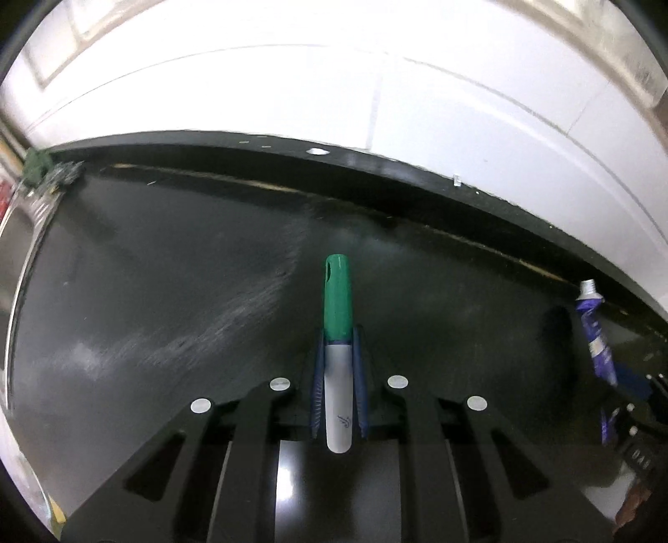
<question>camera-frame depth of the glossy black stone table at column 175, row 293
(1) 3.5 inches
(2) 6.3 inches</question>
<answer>2</answer>
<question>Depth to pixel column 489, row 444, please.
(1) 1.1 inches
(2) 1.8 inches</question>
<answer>2</answer>
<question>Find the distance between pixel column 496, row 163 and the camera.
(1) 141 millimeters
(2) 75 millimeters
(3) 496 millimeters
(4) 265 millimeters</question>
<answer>1</answer>
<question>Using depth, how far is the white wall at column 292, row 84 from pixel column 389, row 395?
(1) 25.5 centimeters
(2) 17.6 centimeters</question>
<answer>2</answer>
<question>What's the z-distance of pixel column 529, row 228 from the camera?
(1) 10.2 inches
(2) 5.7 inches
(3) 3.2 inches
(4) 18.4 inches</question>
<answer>2</answer>
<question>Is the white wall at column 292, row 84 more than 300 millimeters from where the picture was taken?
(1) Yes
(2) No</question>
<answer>2</answer>
